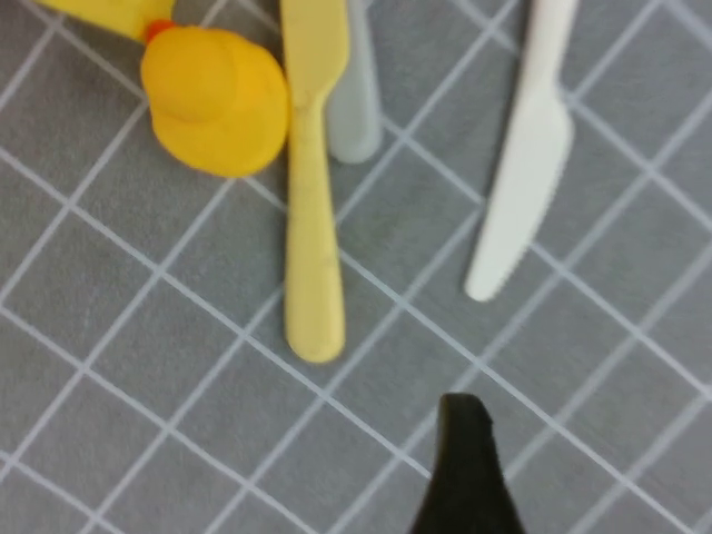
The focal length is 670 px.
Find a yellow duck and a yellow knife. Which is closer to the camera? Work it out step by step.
Yellow duck: pixel (218, 100), depth ≈ 21.3 cm
Yellow knife: pixel (312, 188), depth ≈ 24.1 cm
Comparison: 21.3 < 24.1
Closer: yellow duck
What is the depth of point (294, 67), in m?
0.23
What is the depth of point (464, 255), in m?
0.26
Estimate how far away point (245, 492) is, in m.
0.27
